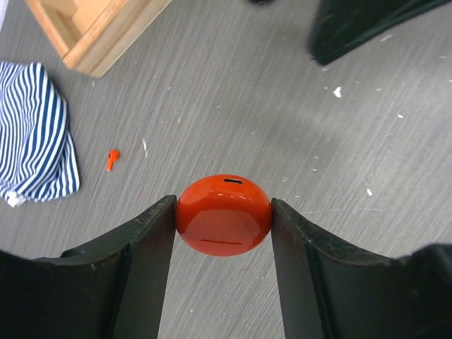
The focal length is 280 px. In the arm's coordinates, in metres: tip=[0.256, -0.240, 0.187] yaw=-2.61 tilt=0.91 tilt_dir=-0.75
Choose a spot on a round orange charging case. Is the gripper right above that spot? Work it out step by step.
Round orange charging case: pixel (223, 211)
Going straight down, the gripper lands at: (221, 202)
Offset right in the picture ≈ 0.008 m
Offset up in the picture ≈ -0.001 m
Picture right, in the arm's axes = (cos(yaw), sin(yaw)) = (cos(-2.61), sin(-2.61)) = (-0.862, -0.507)
Picture up, in the arm's axes = (-sin(yaw), cos(yaw)) = (0.507, -0.862)
Move = offset right × picture right + offset up × picture up = 0.008 × (-0.862, -0.507) + (-0.001) × (0.507, -0.862) = (-0.007, -0.003) m
New position = tip + move = (0.256, -0.240) + (-0.007, -0.003) = (0.249, -0.243) m
Distance to move = √((-0.007)² + (-0.003)²) = 0.008 m
Lined up (within 0.02 m)? 0.008 < 0.02, so yes
